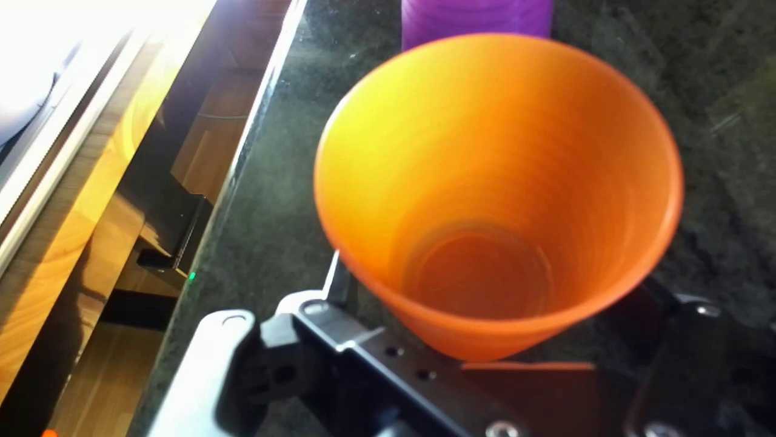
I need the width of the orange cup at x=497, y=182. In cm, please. 7.4 centimeters
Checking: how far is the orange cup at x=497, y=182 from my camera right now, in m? 0.157 meters
